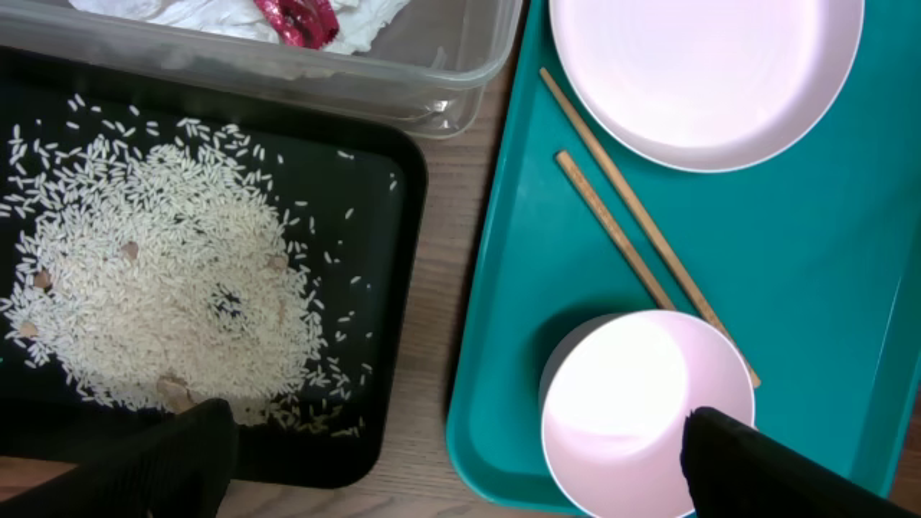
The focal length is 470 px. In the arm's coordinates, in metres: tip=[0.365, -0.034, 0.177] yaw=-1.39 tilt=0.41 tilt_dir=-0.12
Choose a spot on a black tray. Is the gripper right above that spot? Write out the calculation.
Black tray: at (55, 429)
Spot straight below the gripper: (419, 296)
Gap right in the image ≈ -0.195 m
Gap up in the image ≈ -0.070 m
Image right, in the arm's axes = (cos(yaw), sin(yaw)) = (cos(-1.39), sin(-1.39)) = (0.180, -0.984)
Image up, in the arm's axes = (-sin(yaw), cos(yaw)) = (0.984, 0.180)
Move = gap right × image right + gap up × image up = -0.195 × (0.180, -0.984) + (-0.070) × (0.984, 0.180) = (-0.104, 0.179) m
Target = tip + move = (0.365, -0.034) + (-0.104, 0.179) = (0.261, 0.145) m
Length of the move = √((-0.104)² + 0.179²) = 0.207 m
Lined up (within 0.02 m)? 0.207 ≥ 0.02, so no
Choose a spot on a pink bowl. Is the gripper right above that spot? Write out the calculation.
Pink bowl: at (643, 366)
Spot straight below the gripper: (419, 296)
Gap right in the image ≈ 0.139 m
Gap up in the image ≈ -0.043 m
Image right, in the arm's axes = (cos(yaw), sin(yaw)) = (cos(-1.39), sin(-1.39)) = (0.180, -0.984)
Image up, in the arm's axes = (-sin(yaw), cos(yaw)) = (0.984, 0.180)
Move = gap right × image right + gap up × image up = 0.139 × (0.180, -0.984) + (-0.043) × (0.984, 0.180) = (-0.017, -0.145) m
Target = tip + move = (0.365, -0.034) + (-0.017, -0.145) = (0.348, -0.179) m
Length of the move = √((-0.017)² + (-0.145)²) = 0.146 m
Lined up (within 0.02 m)? 0.146 ≥ 0.02, so no
